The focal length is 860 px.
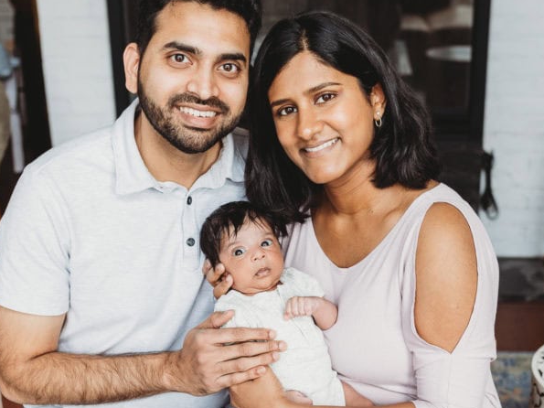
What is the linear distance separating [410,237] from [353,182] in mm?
196

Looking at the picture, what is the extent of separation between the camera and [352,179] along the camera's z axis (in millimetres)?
1601

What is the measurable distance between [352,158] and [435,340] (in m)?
0.36

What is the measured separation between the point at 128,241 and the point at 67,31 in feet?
6.50

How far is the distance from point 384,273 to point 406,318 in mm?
87

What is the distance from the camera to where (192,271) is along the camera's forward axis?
165 centimetres

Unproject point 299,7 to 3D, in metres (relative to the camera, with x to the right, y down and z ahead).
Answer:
(0.11, -0.77, 3.41)

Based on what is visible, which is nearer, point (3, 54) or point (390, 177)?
point (390, 177)

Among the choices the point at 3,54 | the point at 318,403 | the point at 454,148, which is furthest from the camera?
the point at 3,54

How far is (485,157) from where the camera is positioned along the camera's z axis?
3.30 m

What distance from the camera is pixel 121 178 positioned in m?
1.60

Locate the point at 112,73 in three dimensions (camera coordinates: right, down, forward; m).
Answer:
(-0.63, -0.52, 3.41)

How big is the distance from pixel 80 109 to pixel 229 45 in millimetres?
2007

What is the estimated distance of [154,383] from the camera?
1.54 m

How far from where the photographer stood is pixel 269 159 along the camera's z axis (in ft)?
5.64

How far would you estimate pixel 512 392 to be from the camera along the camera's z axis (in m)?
2.59

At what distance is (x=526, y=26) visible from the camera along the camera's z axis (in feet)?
10.7

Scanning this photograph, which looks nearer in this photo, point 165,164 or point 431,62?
point 165,164

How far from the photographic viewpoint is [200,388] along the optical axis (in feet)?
4.85

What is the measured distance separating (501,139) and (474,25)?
0.49m

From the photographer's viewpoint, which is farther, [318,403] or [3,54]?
[3,54]

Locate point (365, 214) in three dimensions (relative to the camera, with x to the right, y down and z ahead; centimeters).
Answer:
(17, 2, 160)

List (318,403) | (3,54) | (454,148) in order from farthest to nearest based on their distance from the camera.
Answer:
(3,54) → (454,148) → (318,403)
